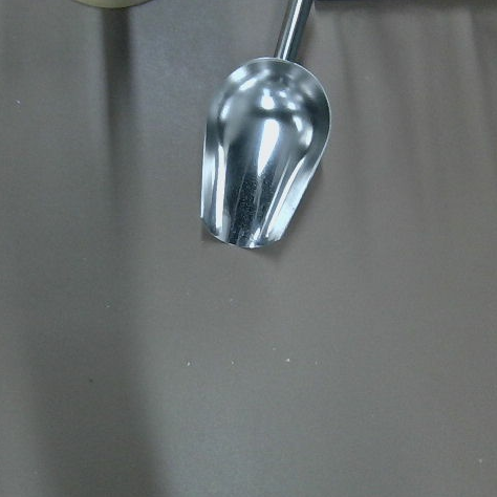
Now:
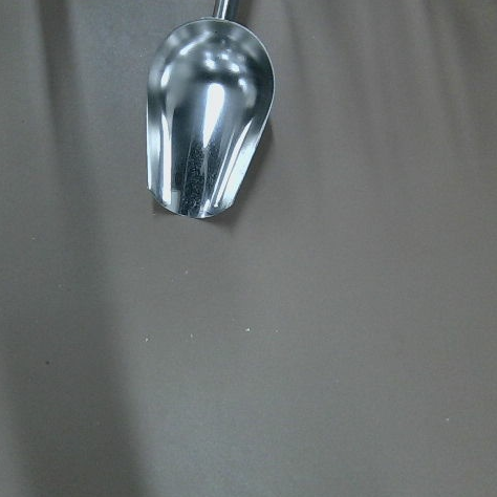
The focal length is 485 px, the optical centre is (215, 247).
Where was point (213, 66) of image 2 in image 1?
[270, 103]
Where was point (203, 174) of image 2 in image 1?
[254, 205]
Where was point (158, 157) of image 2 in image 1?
[212, 186]
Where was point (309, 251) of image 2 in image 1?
[353, 286]
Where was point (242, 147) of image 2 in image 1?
[294, 182]
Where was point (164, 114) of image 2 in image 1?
[221, 145]
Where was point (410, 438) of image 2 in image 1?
[444, 479]
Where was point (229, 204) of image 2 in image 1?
[278, 236]
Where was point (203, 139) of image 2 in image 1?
[257, 172]
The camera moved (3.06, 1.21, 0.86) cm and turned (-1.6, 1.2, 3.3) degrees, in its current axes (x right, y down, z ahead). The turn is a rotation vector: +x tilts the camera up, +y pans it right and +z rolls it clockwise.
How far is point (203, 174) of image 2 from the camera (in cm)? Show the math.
Same point in image 1: (254, 205)
Lens distortion: small
With the camera's turn undone = (254, 205) rotated by (1.6, -1.2, -3.3) degrees = (241, 190)
Parallax in x = 241 - 203 = 38 px
Pixels from centre = 241 - 215 = 26 px
Depth = (focal length * move right - pixels from centre * move ahead) / parallax = (485 * 3.06 - 26 * 0.86) / 38 = (1484.1 - 22.36) / 38 = 1461.74 / 38 = 38.5 cm
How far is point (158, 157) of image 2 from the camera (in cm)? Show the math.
Same point in image 1: (212, 186)
Lens distortion: small
With the camera's turn undone = (212, 186) rotated by (1.6, -1.2, -3.3) degrees = (198, 173)
Parallax in x = 198 - 158 = 40 px
Pixels from centre = 198 - 215 = -17 px
Depth = (focal length * move right - pixels from centre * move ahead) / parallax = (485 * 3.06 - (-17) * 0.86) / 40 = (1484.1 - (-14.62)) / 40 = 1498.72 / 40 = 37.5 cm
